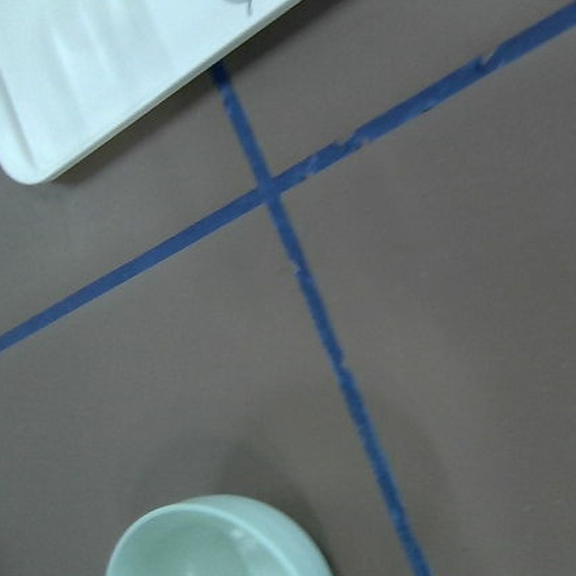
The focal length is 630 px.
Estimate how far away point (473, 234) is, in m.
0.307
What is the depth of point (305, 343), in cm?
34.6
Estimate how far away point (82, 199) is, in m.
0.399
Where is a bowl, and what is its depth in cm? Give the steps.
Position in the image: (219, 550)
Edge pixels: (119, 541), (313, 541)
Size in the image = 313 - 119 = 194 px
Real size: about 10.7 cm
Distance = focal length * real size / size in the image = 630 * 10.7 / 194 = 34.7 cm
